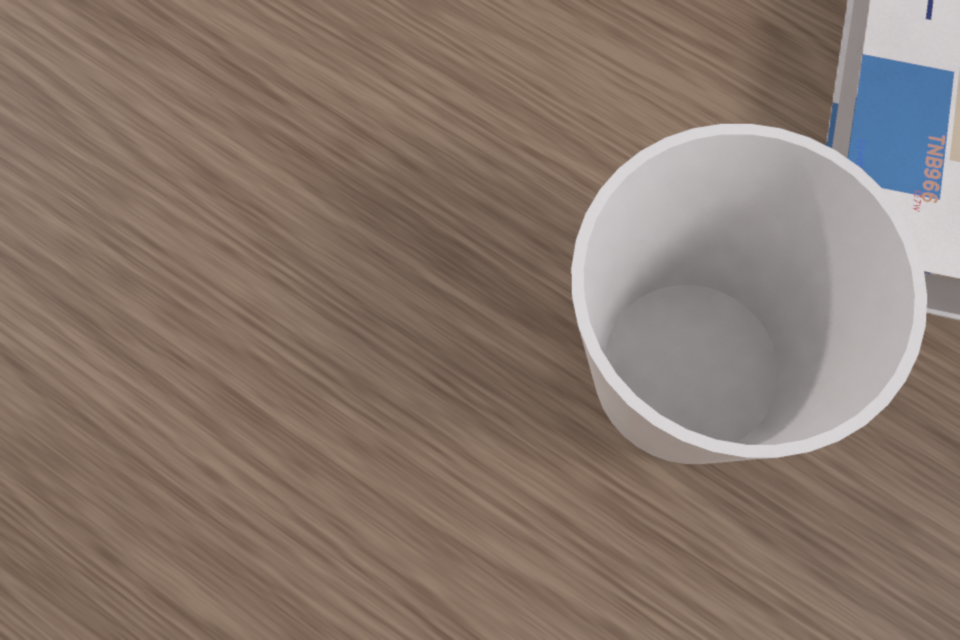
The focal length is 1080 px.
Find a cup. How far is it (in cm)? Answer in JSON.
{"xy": [745, 296], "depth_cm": 34.5}
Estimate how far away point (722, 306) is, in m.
0.35
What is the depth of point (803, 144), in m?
0.28
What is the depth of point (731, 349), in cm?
34.5
